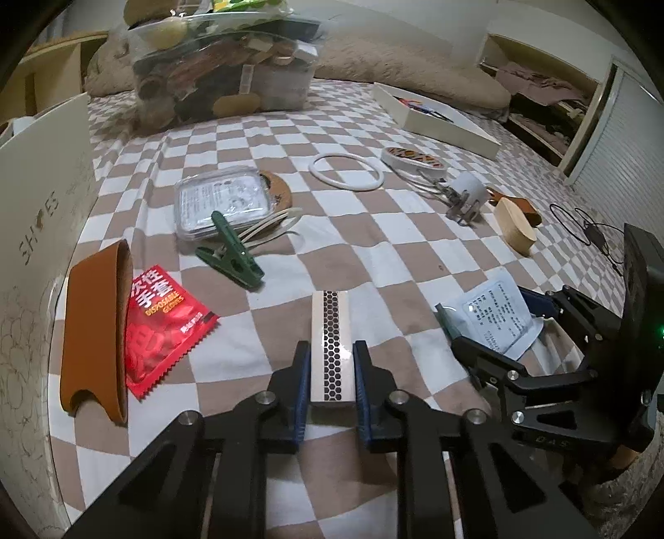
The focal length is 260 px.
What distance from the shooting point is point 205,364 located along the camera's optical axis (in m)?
0.112

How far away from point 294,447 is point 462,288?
0.170 m

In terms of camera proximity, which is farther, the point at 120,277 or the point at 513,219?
the point at 513,219

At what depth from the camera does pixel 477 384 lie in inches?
5.08

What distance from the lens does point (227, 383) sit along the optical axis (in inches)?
4.29

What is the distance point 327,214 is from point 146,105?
0.382 metres

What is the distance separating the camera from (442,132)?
436 mm

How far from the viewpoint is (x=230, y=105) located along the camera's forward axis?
0.340 m

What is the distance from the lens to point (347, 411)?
0.363 feet

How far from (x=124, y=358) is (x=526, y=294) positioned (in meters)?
0.277

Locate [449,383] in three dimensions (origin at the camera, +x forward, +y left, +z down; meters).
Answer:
(0.128, -0.069, 0.057)

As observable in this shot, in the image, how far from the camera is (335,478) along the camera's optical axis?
88 mm

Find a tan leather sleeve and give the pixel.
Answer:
(99,332)

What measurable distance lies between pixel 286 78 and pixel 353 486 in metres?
0.542

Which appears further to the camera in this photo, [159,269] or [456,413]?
[159,269]

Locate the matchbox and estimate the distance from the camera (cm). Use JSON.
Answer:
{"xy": [332, 344], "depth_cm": 11.3}

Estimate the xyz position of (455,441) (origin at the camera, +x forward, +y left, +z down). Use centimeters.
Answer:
(6.3, -4.0, 5.0)

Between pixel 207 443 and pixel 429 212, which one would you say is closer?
pixel 207 443

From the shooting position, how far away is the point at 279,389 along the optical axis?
8.6cm

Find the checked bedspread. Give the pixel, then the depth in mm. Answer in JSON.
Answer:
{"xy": [373, 232], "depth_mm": 199}
